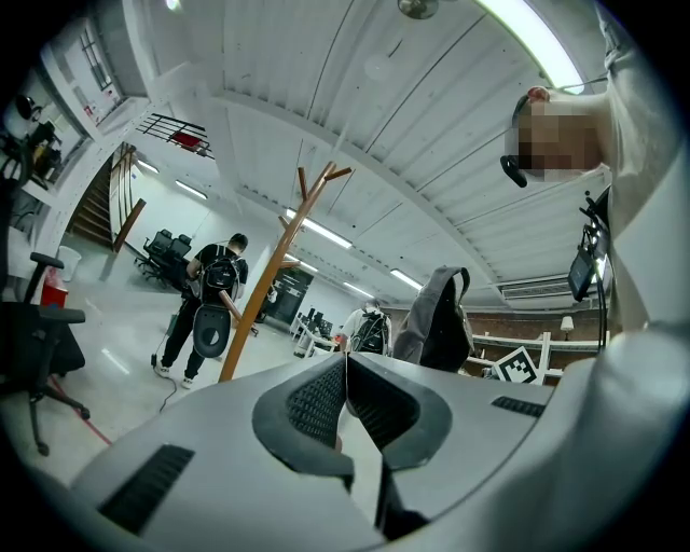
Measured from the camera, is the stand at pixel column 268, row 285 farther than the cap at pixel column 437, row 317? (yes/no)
yes
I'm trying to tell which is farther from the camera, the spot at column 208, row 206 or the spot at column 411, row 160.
spot at column 208, row 206
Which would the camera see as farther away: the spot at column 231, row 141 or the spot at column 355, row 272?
spot at column 355, row 272
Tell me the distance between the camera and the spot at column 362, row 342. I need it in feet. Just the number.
4.8
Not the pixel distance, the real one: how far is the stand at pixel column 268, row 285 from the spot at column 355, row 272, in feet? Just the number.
14.5
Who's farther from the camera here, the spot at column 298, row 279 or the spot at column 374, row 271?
spot at column 298, row 279
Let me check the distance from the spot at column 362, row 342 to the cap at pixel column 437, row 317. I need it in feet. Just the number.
4.4
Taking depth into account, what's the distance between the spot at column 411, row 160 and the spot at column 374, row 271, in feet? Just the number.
9.6
